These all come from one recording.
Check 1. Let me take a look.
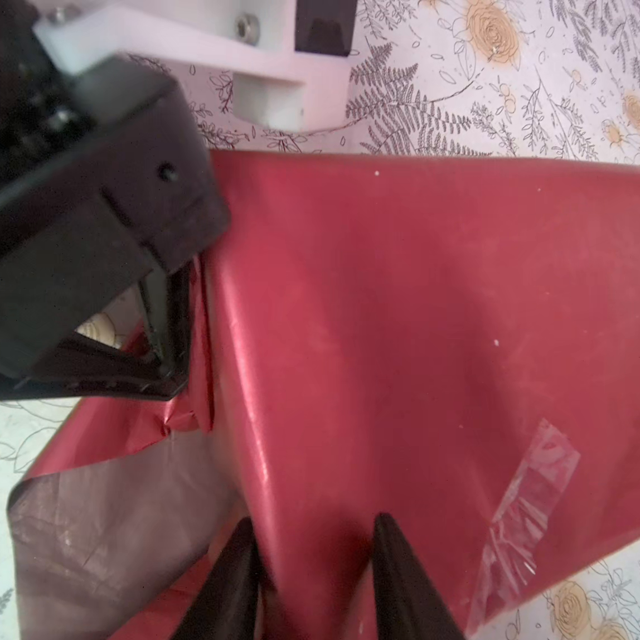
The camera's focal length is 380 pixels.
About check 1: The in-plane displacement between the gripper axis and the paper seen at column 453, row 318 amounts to 4.3cm to the right and 3.9cm up.
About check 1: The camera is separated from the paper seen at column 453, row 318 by 11.2cm.
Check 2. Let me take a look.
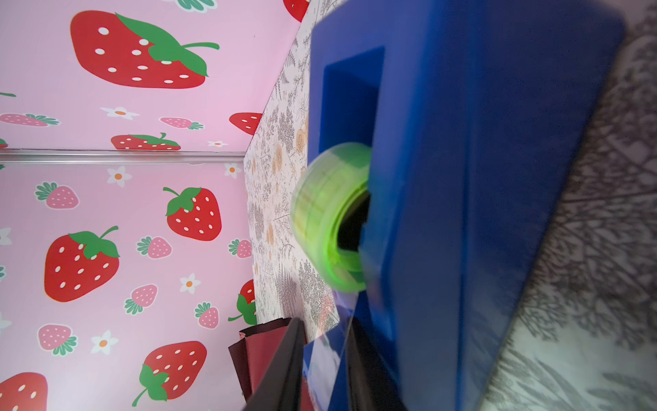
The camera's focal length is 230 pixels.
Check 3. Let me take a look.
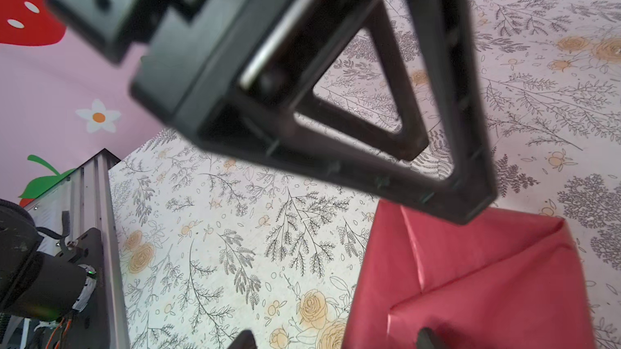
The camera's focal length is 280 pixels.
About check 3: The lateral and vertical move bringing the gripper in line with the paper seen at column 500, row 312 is 5.8cm to the right and 1.0cm up.
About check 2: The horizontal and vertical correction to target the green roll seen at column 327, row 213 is 0.2cm to the right and 5.7cm up.
